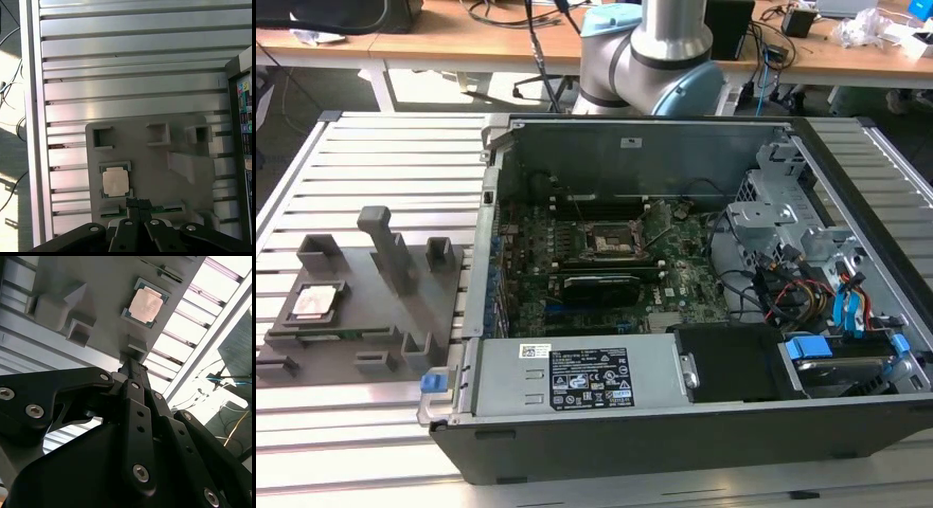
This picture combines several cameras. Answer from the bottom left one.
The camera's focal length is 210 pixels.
**Can you see whether the cpu near x=145, y=304 or pixel x=205, y=389 is farther from the camera?**
pixel x=205, y=389

**I'd like to know which is nearer the camera: pixel x=73, y=266 or pixel x=117, y=335.**
pixel x=73, y=266

**Ranking pixel x=121, y=374 and pixel x=250, y=403 by distance from the camera, which comes out farther?**
pixel x=250, y=403

**distance from the cpu near x=145, y=304 to pixel x=117, y=335 in m? Just the number.**
0.07

